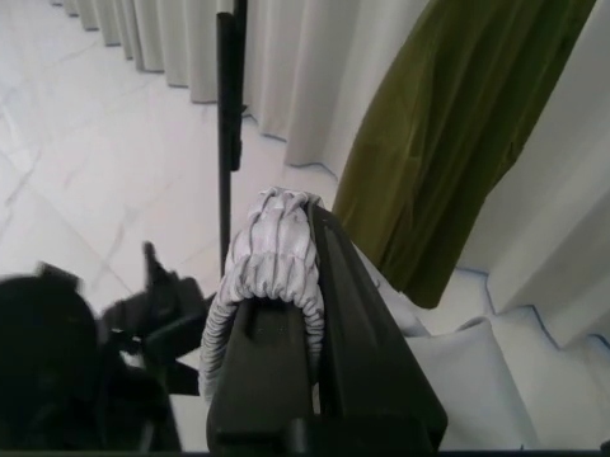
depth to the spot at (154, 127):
5.2 ft
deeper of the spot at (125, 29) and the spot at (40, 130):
The spot at (125, 29)
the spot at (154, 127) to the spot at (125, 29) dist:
1.9 ft
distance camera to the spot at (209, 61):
5.2 ft
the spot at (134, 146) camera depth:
4.9 ft
